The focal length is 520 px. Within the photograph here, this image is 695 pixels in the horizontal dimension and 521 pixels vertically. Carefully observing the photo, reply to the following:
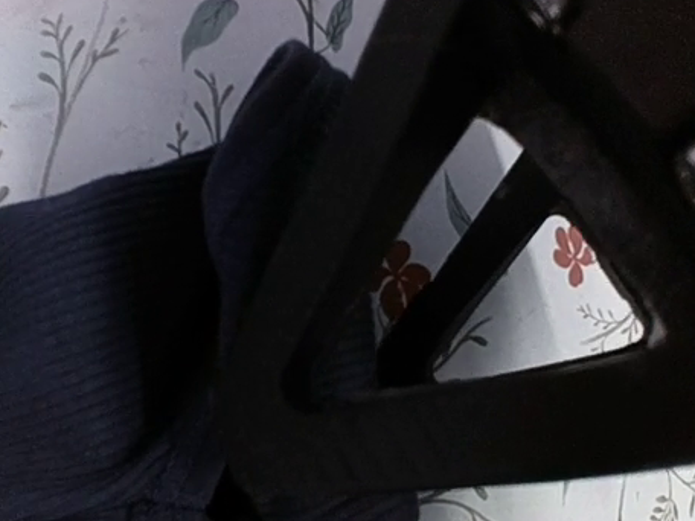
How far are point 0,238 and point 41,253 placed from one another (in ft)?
0.04

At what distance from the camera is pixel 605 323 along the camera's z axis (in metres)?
0.15

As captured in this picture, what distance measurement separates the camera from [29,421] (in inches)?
2.66

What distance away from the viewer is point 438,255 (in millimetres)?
131

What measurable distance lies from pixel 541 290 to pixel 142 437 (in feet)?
0.37

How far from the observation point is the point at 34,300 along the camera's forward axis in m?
0.07

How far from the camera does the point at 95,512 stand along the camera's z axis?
0.07 m

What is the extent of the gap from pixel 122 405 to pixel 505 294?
3.98 inches

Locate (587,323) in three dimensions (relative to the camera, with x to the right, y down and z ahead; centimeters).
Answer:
(7.3, 1.9, 14.6)

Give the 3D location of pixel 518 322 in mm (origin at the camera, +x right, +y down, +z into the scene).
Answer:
(47, 17, 135)

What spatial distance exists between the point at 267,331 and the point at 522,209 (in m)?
0.07

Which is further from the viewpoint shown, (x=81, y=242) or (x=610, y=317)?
(x=610, y=317)

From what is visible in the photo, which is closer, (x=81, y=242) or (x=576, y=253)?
(x=81, y=242)

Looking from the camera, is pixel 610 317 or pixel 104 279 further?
pixel 610 317

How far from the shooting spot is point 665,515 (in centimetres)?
14.1

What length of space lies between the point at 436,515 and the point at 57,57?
0.14 m

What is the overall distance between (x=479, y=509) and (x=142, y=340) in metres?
0.09

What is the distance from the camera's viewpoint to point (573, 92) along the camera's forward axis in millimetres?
43

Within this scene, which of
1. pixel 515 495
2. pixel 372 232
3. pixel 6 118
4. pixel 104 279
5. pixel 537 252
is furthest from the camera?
pixel 537 252

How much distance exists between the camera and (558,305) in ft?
0.47

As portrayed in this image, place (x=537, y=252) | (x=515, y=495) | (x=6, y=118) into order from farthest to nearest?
(x=537, y=252) > (x=515, y=495) > (x=6, y=118)

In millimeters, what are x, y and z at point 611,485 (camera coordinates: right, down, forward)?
(81, 68, 134)

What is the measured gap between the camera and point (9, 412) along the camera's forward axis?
2.65 inches
